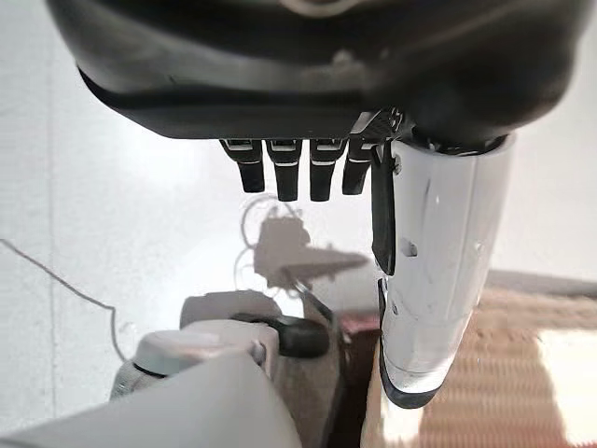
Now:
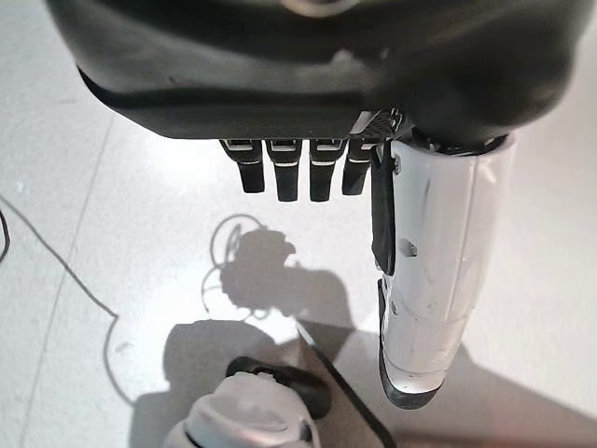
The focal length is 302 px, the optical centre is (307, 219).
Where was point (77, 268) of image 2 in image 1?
[62, 268]
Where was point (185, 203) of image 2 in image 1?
[145, 184]
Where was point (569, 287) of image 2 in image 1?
[533, 176]
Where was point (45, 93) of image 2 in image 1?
out of view
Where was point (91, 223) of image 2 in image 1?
[62, 223]
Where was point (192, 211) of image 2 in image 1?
[155, 189]
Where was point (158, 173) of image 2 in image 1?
[111, 161]
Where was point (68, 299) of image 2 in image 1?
[62, 297]
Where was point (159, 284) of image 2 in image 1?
[143, 263]
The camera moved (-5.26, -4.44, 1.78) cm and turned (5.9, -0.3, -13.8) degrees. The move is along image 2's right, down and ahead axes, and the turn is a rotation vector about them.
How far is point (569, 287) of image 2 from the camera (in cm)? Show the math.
Same point in image 1: (533, 176)
Lens distortion: small
With the camera's turn undone = (533, 176) rotated by (-5.9, 0.3, 13.8) degrees = (535, 262)
Disparity in x = 535 - 569 = -34 px
Pixels from centre = 535 - 307 = 228 px
Depth = (focal length × move right - pixels from centre × move ahead) / disparity = (302 × (-5.26) - 228 × 1.78) / (-34) = (-1588.52 - 405.84) / (-34) = -1994.36 / (-34) = 58.7 cm
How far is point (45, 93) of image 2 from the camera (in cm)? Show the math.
Same point in image 1: out of view, so can't triangulate
Depth by eye ≈ 51.8 cm
